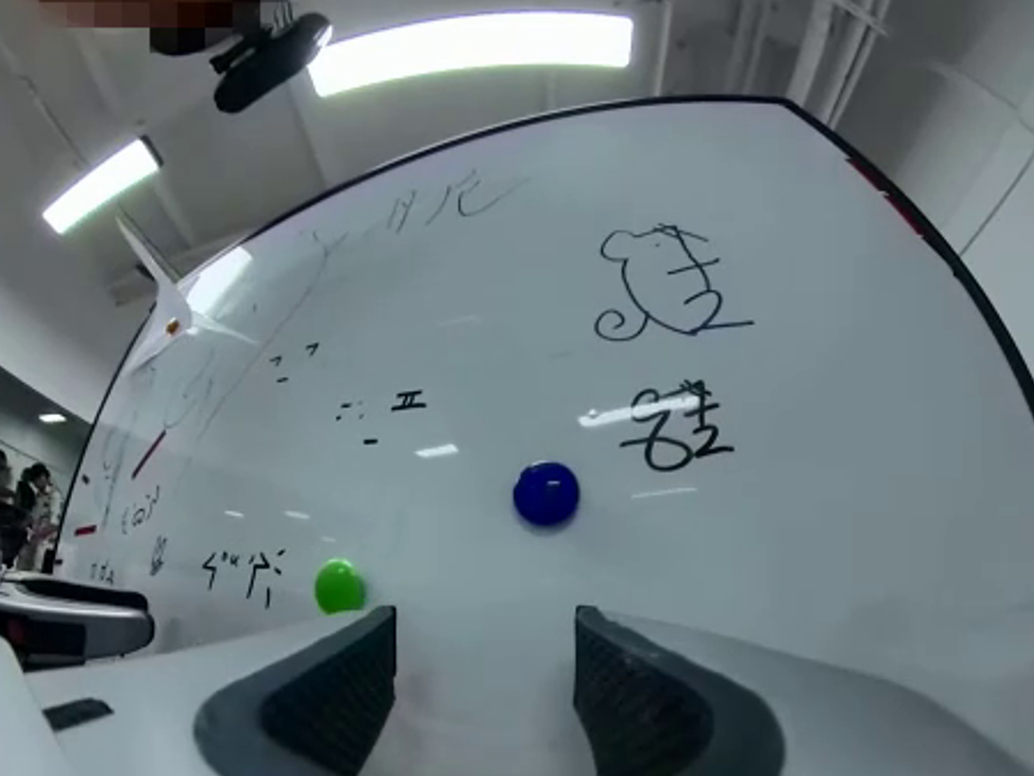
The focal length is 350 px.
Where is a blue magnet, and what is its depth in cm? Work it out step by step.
Location: (546, 491)
Endpoints: (514, 495), (579, 495)
Span in pixels = 579 - 514 = 65 px
Real span ~ 2.9 cm
Distance from the camera = focal length * real span / span in pixels = 350 * 2.9 / 65 = 15.6 cm
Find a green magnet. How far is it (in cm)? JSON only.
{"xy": [337, 586], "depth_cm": 16.3}
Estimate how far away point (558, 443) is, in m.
0.167
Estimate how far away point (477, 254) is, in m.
0.250
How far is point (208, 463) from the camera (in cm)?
25.7
